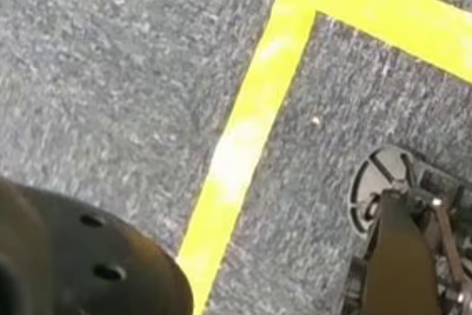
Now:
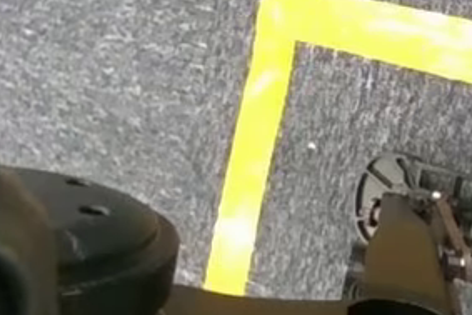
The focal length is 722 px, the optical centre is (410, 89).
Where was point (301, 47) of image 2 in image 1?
[321, 18]
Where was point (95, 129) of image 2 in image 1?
[97, 58]
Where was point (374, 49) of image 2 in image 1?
[396, 36]
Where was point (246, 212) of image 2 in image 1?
[238, 175]
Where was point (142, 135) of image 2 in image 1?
[144, 75]
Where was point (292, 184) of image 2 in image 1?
[290, 155]
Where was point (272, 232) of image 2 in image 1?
[261, 199]
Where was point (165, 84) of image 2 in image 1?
[176, 27]
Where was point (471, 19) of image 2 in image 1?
out of view
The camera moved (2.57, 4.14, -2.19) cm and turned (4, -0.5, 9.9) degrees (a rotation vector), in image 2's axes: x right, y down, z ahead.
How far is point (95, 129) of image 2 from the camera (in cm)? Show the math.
In image 1: (97, 58)
Lens distortion: small
Corrected for the turn = (97, 58) rotated by (-4, 0.5, -9.9) degrees = (107, 162)
Disparity in y = 162 - 129 = 33 px
Pixels from centre = 162 - 89 = 73 px
Depth = (focal length · move down - pixels from centre · move ahead) / disparity = (722 · 4.14 - 73 · (-2.19)) / 33 = (2989.08 - (-159.87)) / 33 = 3148.95 / 33 = 95.4 cm
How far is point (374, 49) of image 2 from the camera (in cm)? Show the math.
In image 1: (396, 36)
Lens distortion: small
Corrected for the turn = (396, 36) rotated by (-4, 0.5, -9.9) degrees = (398, 89)
Disparity in y = 89 - 49 = 40 px
Pixels from centre = 89 - 89 = 0 px
Depth = (focal length · move down - pixels from centre · move ahead) / disparity = (722 · 4.14 - 0 · (-2.19)) / 40 = (2989.08 - 0) / 40 = 2989.08 / 40 = 74.7 cm
